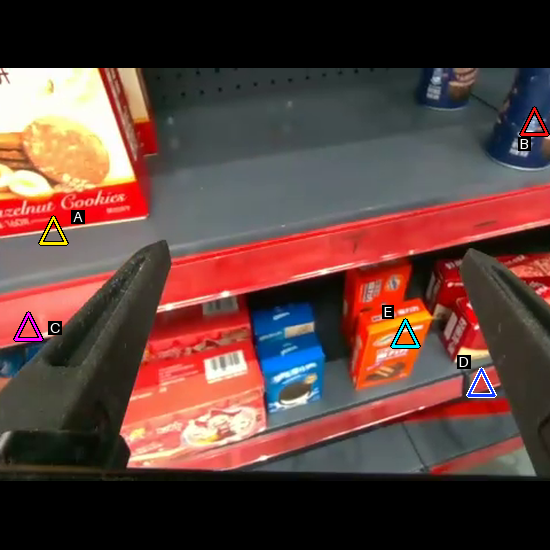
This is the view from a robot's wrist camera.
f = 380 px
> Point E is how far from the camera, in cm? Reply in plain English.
It's roughly 58.3 centimeters from the lens.
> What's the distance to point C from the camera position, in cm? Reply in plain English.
Looks like 29.7 centimeters.
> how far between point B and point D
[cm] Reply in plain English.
Around 52.4 centimeters, point to point.
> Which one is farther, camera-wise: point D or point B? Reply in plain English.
It would be point D.
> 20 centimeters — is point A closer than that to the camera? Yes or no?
no
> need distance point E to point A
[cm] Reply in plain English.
It's about 49.1 centimeters.
